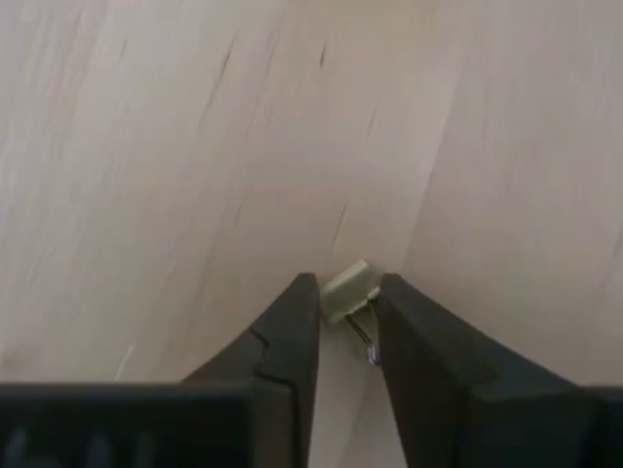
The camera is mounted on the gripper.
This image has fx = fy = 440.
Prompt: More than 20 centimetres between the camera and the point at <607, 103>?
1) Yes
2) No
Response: 2) No

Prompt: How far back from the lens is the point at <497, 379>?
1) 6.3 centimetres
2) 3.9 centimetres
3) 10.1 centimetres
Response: 1) 6.3 centimetres

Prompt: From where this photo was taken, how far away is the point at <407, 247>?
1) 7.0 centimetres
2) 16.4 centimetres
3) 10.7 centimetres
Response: 3) 10.7 centimetres

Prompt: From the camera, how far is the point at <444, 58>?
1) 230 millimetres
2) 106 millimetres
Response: 2) 106 millimetres

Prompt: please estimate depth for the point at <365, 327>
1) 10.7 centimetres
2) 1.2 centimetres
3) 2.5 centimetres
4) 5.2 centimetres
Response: 1) 10.7 centimetres

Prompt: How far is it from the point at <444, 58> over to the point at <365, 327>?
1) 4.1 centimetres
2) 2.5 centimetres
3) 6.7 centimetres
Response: 3) 6.7 centimetres

